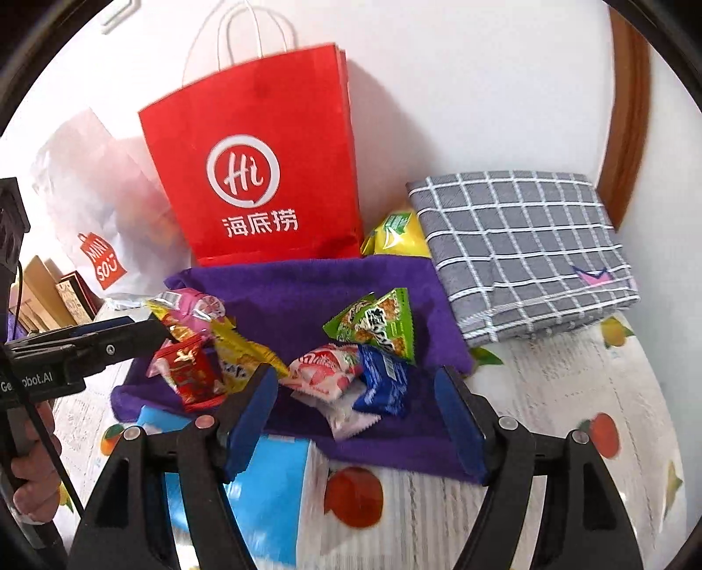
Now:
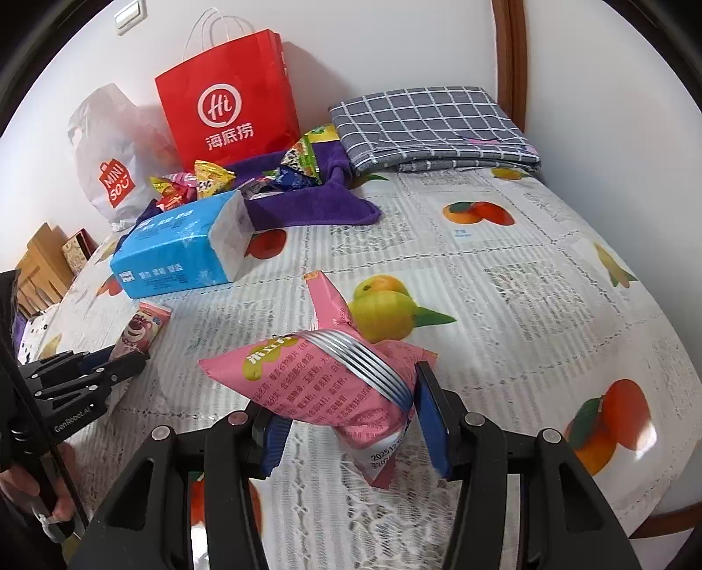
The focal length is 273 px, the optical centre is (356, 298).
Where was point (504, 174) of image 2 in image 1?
[612, 335]
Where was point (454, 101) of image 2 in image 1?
[563, 198]
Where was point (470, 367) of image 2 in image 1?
out of view
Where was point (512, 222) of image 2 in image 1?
[618, 450]
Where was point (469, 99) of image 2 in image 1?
[577, 197]
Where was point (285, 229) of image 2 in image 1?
[377, 474]
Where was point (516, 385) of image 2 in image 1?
out of view
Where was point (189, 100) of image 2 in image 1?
[193, 156]
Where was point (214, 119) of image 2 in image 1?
[234, 193]
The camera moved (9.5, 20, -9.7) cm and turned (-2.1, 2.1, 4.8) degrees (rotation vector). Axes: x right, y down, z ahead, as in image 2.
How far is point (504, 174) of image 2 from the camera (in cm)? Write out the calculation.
Match in image 1: (612, 335)
Lens distortion: too large to triangulate
Estimated depth ≈ 33.5 cm
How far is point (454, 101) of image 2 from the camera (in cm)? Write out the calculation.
Match in image 1: (563, 198)
Lens distortion: too large to triangulate
Estimated depth ≈ 40.1 cm
